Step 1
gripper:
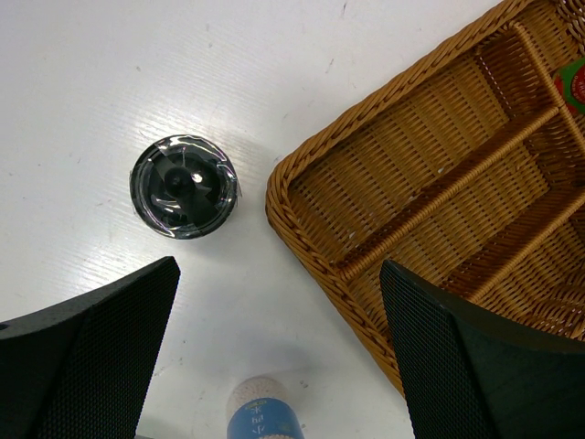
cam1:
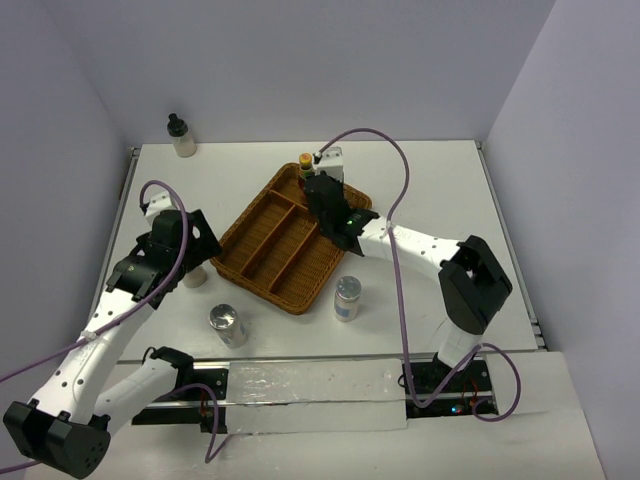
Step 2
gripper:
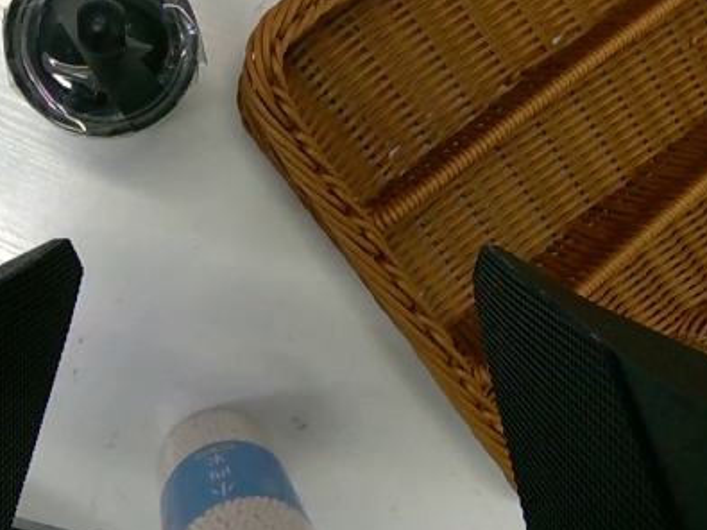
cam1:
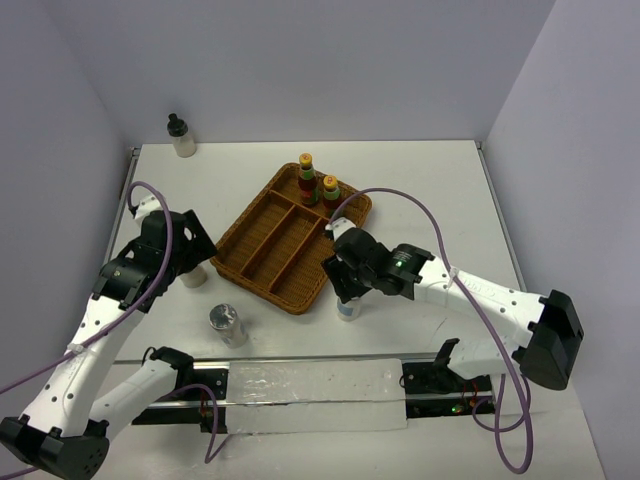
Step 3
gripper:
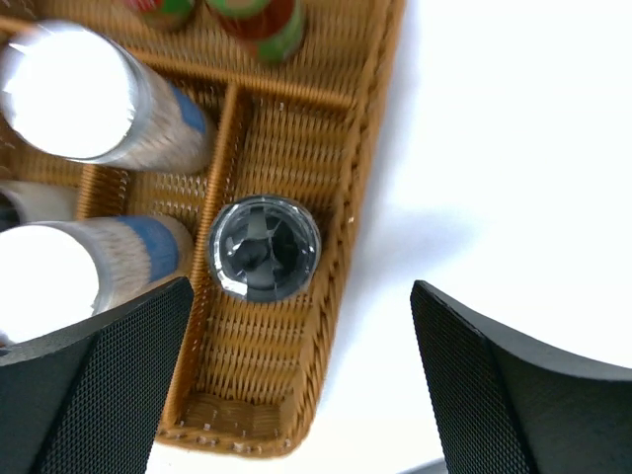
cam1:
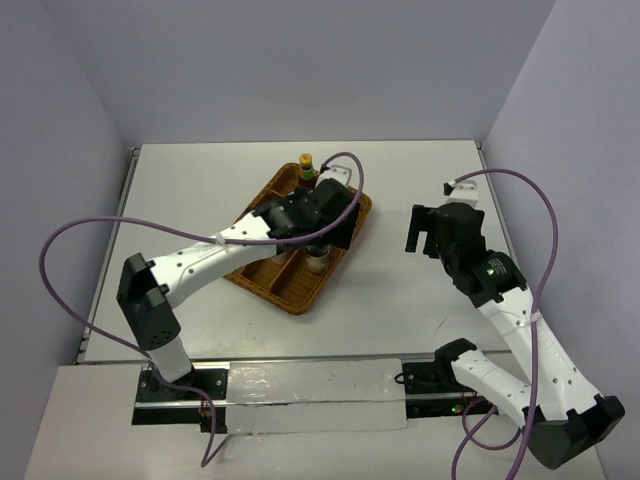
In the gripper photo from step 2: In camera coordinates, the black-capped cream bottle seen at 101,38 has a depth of 0.188 m.
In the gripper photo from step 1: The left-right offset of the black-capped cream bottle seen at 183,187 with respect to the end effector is 0.046 m to the left.
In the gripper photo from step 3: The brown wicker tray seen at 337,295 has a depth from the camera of 0.267 m.
